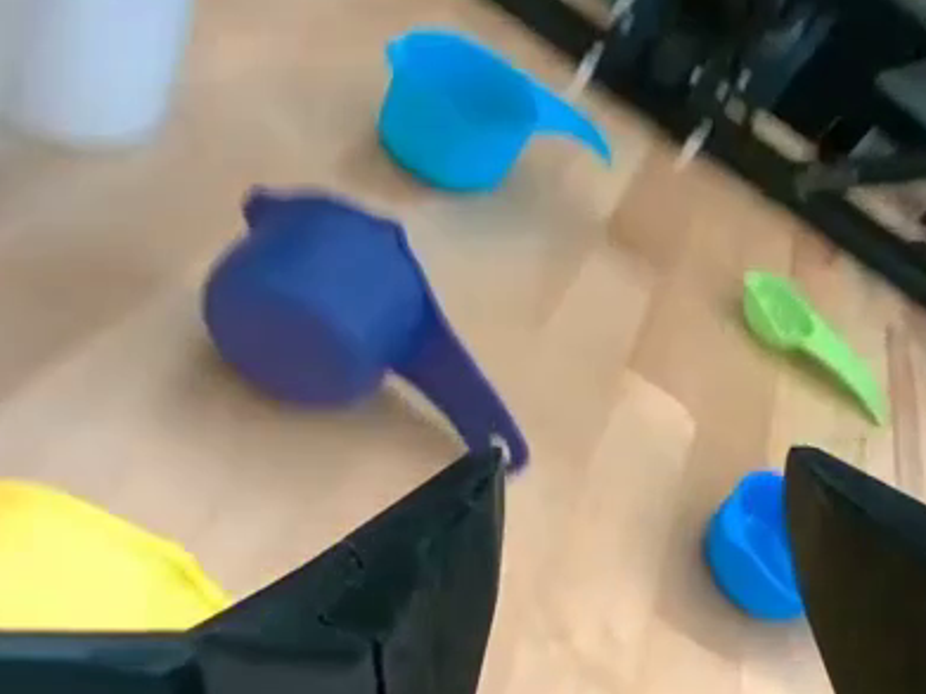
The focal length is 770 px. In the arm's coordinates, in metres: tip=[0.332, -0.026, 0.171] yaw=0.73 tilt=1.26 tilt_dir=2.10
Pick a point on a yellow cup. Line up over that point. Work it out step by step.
Yellow cup: pixel (20, 560)
Spot straight below the gripper: below the picture
Gap right in the picture: about -0.078 m
Gap up in the picture: about 0.018 m
Picture right, in the arm's axes = (cos(yaw), sin(yaw)) = (cos(0.73), sin(0.73)) = (0.745, 0.667)
Picture up, in the arm's axes = (-sin(yaw), cos(yaw)) = (-0.667, 0.745)
Move = gap right * picture right + gap up * picture up = -0.078 * (0.745, 0.667) + 0.018 * (-0.667, 0.745) = (-0.070, -0.039) m
Target = tip + move = (0.332, -0.026) + (-0.070, -0.039) = (0.262, -0.065) m
Length of the move = sqrt((-0.070)^2 + (-0.039)^2) = 0.080 m
Already lined up (within 0.02 m)? 0.080 >= 0.02, so no
